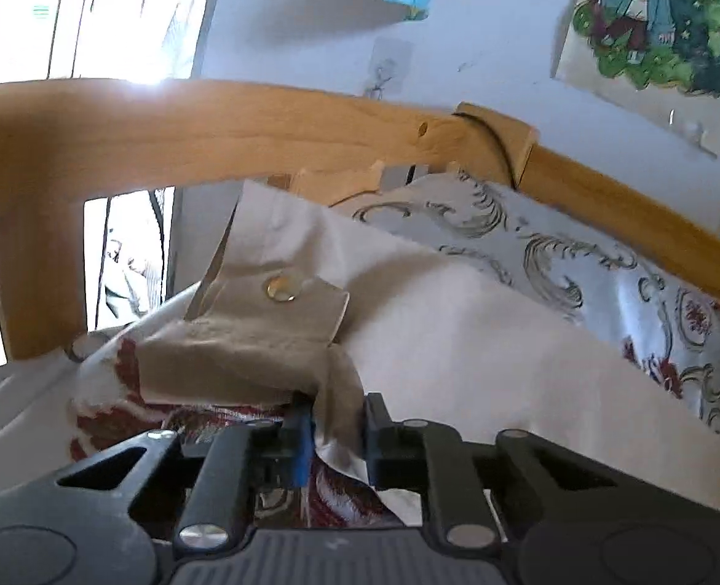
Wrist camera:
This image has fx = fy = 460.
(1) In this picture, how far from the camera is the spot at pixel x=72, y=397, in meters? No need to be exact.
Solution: ~0.15 meters.
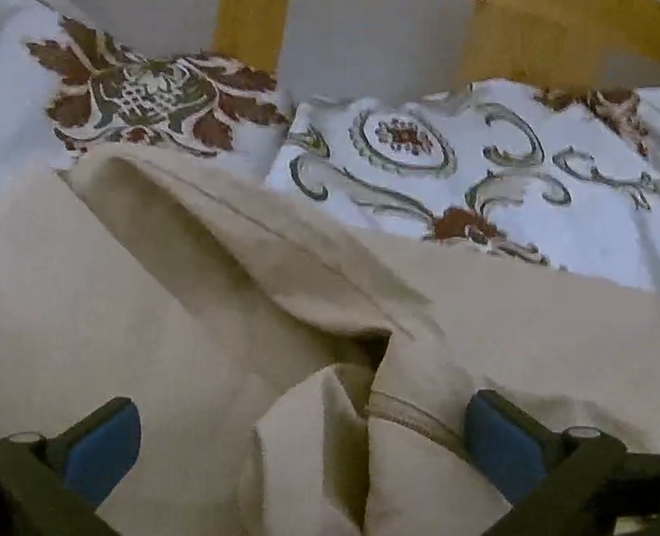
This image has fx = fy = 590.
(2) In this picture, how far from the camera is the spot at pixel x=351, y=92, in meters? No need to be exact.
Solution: ~0.41 meters.
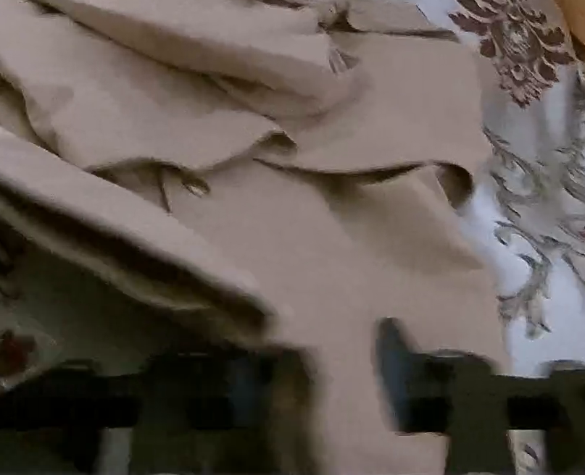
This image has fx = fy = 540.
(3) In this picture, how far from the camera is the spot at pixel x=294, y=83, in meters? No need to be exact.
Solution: ~0.32 meters.
